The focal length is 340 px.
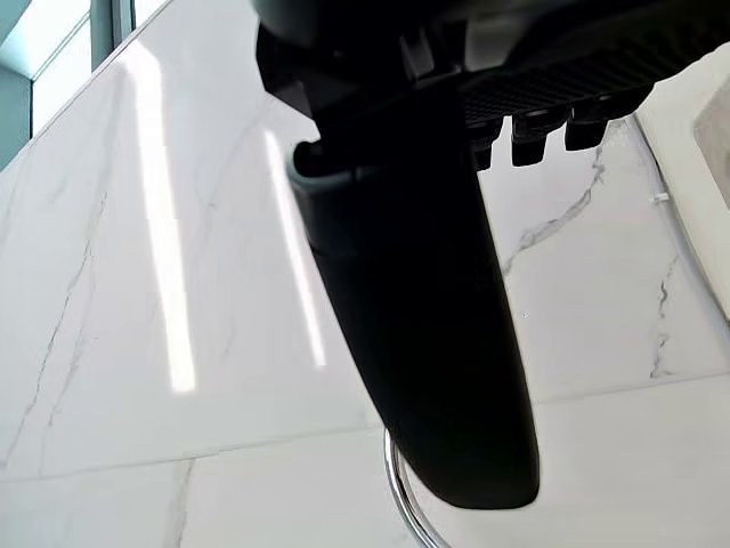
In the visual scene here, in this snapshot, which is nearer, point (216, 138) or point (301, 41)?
point (301, 41)

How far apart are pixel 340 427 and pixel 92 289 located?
1.713 ft

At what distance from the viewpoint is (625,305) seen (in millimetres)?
298

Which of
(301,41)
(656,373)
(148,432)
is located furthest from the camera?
(148,432)

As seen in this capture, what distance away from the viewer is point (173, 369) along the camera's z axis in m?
0.477

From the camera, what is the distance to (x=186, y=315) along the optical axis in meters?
0.478

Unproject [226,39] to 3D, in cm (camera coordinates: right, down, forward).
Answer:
(-22.1, -36.2, 52.1)

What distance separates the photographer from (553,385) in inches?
13.19

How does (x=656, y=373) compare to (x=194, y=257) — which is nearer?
(x=656, y=373)

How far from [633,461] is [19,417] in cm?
99.7

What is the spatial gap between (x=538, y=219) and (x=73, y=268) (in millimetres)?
778

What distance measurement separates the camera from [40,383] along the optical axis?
640mm

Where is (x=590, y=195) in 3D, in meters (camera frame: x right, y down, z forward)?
(0.199, -0.076, 0.317)

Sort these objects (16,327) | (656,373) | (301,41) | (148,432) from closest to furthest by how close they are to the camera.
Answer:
1. (301,41)
2. (656,373)
3. (148,432)
4. (16,327)

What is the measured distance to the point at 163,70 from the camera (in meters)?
0.587

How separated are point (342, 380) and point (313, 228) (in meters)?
0.349

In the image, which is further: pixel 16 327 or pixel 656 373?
pixel 16 327

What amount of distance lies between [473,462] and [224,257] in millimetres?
457

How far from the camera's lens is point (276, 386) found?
0.401 metres

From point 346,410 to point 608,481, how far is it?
253mm

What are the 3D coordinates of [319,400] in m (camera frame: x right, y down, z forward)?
(-0.058, 0.134, 0.382)

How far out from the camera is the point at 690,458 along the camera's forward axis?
9.91 inches

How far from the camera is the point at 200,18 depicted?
0.560 metres
